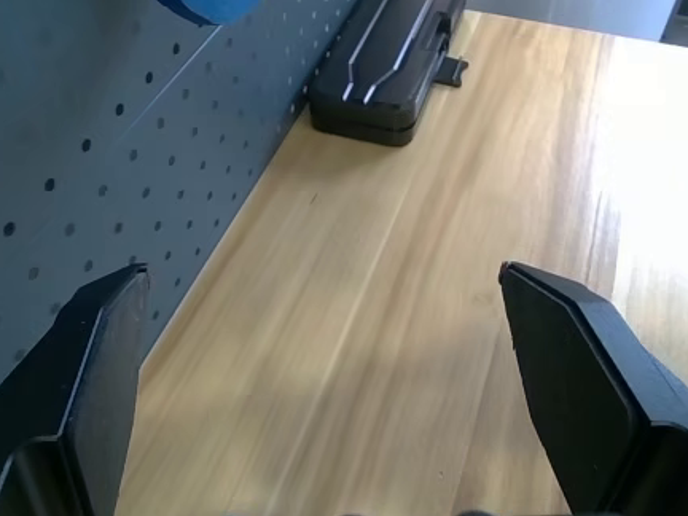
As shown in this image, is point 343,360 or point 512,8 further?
point 512,8

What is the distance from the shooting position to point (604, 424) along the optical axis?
0.093 meters

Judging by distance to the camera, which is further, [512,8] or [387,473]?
[512,8]

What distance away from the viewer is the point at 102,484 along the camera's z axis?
0.090m

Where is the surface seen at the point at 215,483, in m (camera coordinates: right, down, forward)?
(-0.064, 0.113, 0.309)

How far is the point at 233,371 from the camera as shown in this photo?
34.9cm

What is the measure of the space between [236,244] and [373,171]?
11.5cm

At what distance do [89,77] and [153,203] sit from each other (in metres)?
0.085

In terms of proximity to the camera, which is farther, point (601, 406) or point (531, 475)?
point (531, 475)

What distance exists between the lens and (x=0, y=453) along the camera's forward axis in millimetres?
74

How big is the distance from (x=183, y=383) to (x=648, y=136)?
0.381m

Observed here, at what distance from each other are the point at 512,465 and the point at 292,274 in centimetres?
16.8

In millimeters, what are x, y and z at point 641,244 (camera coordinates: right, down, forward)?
(189, -8, 412)

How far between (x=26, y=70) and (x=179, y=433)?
19.6 centimetres

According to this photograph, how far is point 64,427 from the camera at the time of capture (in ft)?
0.256

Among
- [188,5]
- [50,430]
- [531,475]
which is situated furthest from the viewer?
[531,475]

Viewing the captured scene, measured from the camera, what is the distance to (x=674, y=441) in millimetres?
83

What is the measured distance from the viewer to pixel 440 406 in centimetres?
33.6

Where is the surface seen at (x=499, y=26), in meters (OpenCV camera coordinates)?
(0.141, -0.212, 0.586)

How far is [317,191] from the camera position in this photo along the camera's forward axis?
0.438 metres

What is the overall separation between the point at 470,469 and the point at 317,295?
13.3cm

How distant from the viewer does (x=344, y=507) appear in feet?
0.991

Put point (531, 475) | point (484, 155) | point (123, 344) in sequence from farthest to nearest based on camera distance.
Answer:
1. point (484, 155)
2. point (531, 475)
3. point (123, 344)
